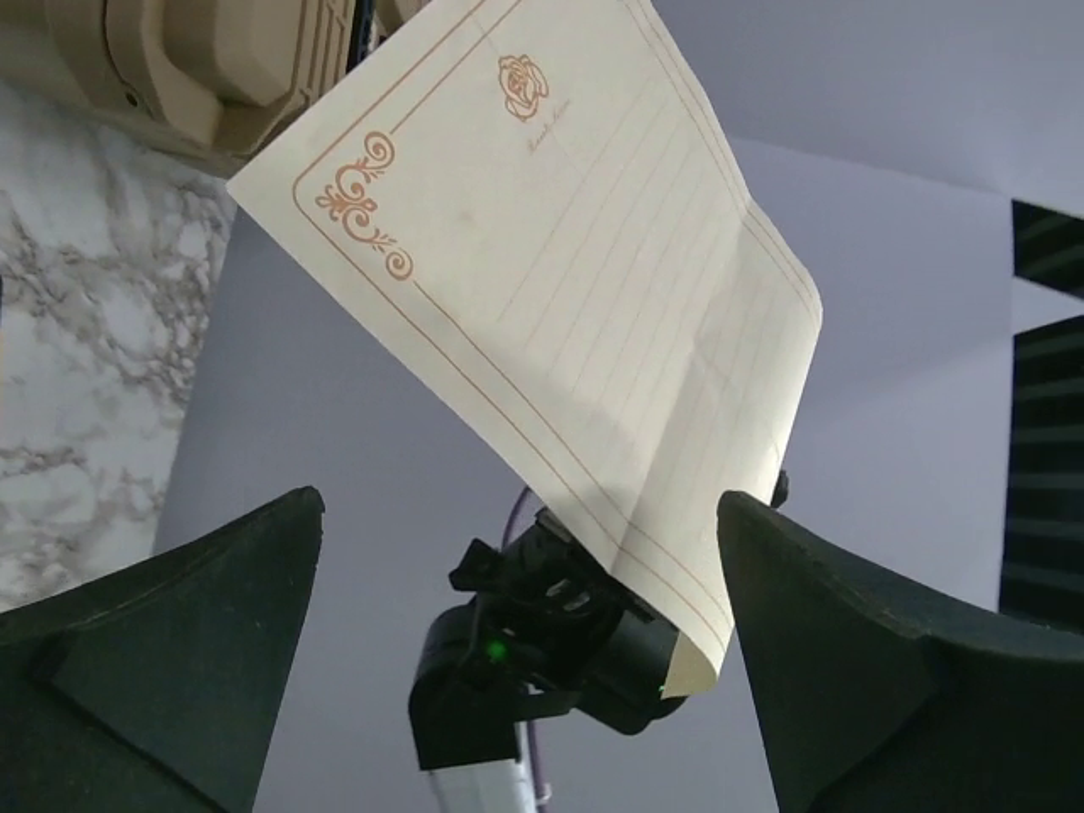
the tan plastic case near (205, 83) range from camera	277 mm.
